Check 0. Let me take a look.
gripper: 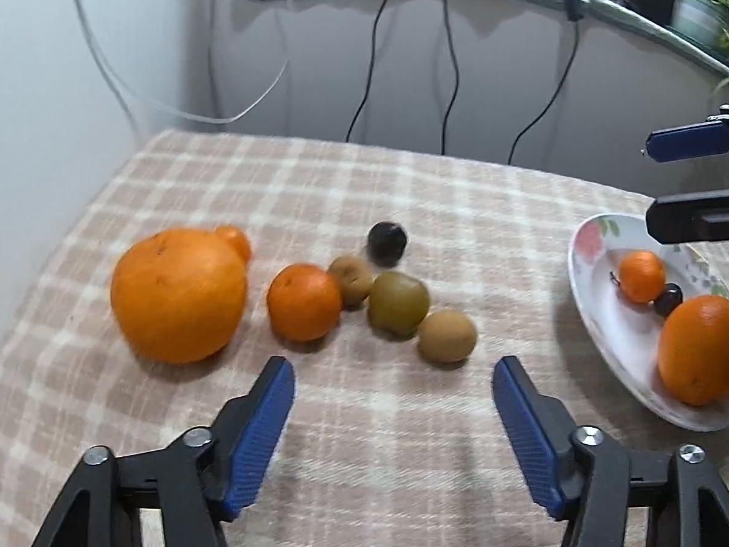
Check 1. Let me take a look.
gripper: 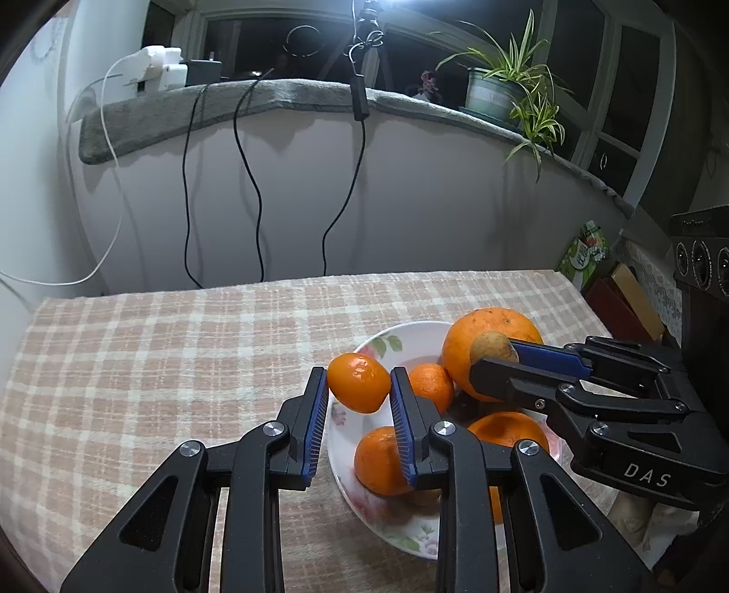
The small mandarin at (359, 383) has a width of 2.8cm.
